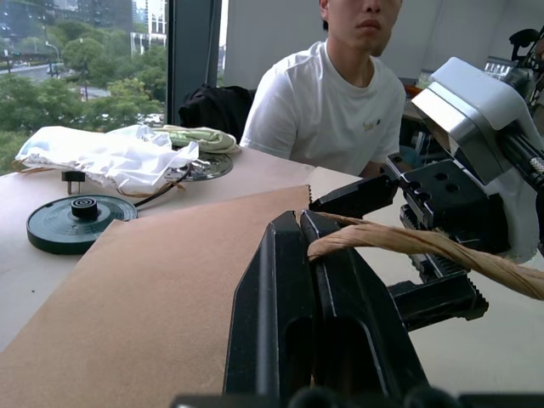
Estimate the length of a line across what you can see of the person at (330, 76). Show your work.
Real span ≈ 35.1 cm
Edge pixels: (276, 63), (405, 94)
Span in the image = √((405 - 276)² + (94 - 63)²) = 133 px
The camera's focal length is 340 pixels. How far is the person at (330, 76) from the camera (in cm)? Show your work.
Depth = focal length × real span / span in the image = 340 × 35.1 / 133 = 89.7 cm
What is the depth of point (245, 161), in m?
0.712
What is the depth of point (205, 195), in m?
0.524
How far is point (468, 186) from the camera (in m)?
0.156
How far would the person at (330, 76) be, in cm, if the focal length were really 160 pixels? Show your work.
Depth = focal length × real span / span in the image = 160 × 35.1 / 133 = 42.2 cm
